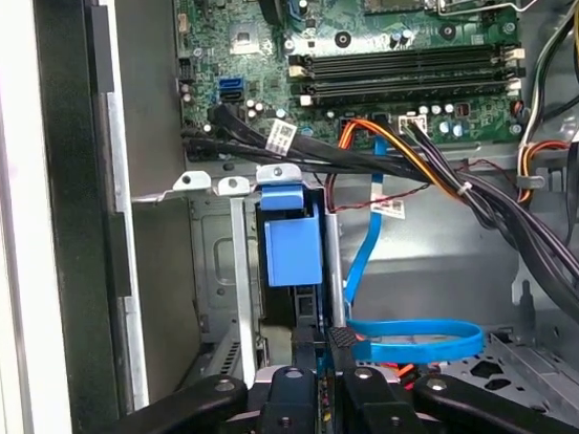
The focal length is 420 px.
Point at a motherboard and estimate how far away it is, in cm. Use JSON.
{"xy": [309, 29], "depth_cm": 29.9}
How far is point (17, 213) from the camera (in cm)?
33.0
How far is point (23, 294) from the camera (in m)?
0.332
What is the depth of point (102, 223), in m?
0.149
